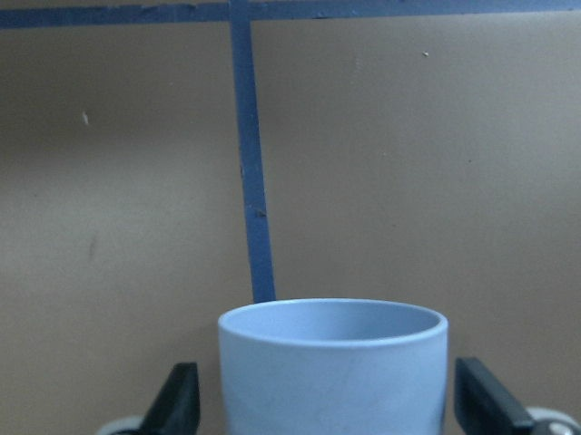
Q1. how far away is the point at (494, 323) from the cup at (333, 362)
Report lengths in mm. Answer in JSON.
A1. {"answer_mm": 105}

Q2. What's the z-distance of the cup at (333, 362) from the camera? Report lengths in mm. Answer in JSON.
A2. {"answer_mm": 137}

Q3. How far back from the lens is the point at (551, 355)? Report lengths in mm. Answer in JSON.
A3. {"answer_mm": 201}

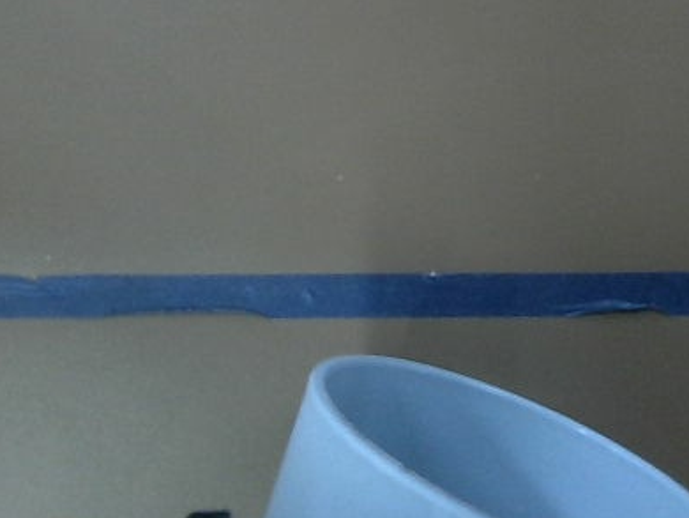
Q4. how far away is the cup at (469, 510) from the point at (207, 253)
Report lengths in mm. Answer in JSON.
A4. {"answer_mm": 91}

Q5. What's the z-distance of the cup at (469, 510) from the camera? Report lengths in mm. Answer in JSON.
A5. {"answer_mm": 121}

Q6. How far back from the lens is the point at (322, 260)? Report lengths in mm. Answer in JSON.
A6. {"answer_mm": 186}

